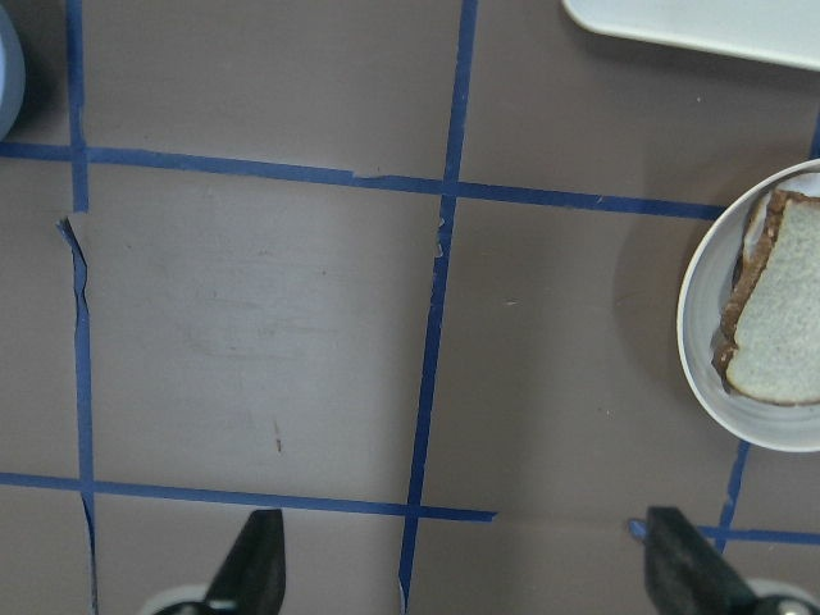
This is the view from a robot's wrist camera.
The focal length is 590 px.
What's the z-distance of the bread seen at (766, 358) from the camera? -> About 15.9 in
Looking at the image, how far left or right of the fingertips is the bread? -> 8.9 in to the right
